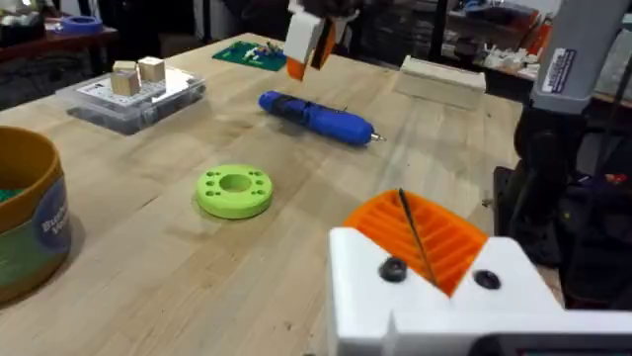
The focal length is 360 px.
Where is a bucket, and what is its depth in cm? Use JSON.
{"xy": [28, 220], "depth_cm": 26.3}
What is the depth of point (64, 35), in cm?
120.4
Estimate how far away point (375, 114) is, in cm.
70.0
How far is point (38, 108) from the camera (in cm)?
54.5
